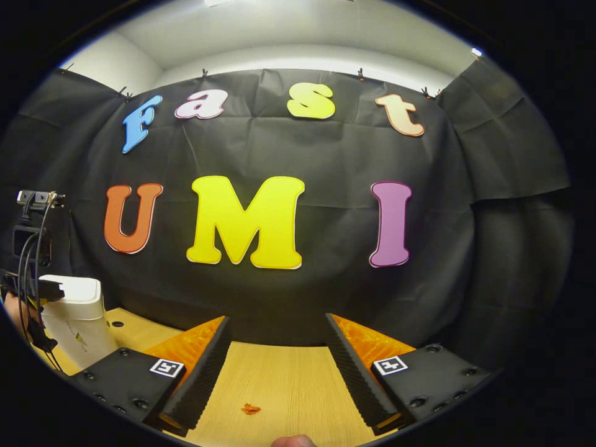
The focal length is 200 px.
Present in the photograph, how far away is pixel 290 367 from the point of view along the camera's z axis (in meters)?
0.467

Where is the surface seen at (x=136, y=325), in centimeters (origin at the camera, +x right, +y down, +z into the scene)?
(-64.2, 47.1, 48.6)

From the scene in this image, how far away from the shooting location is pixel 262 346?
588 millimetres

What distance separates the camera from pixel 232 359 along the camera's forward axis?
470 millimetres

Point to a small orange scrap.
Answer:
(251, 408)

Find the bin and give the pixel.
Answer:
(77, 323)

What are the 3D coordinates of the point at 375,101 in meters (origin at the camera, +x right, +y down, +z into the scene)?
(0.371, -0.626, 0.681)

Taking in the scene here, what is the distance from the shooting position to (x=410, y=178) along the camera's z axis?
61.7 cm

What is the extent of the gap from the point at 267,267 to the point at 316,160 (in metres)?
0.422

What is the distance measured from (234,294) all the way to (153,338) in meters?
0.405

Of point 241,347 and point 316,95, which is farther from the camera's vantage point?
point 316,95

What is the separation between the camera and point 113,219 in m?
0.547

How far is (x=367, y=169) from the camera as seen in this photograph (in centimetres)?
62.5

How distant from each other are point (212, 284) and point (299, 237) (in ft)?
1.067

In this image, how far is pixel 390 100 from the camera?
67.5 centimetres

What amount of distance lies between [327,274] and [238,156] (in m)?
0.528

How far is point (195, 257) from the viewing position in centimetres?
55.7

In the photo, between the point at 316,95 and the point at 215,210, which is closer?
the point at 215,210
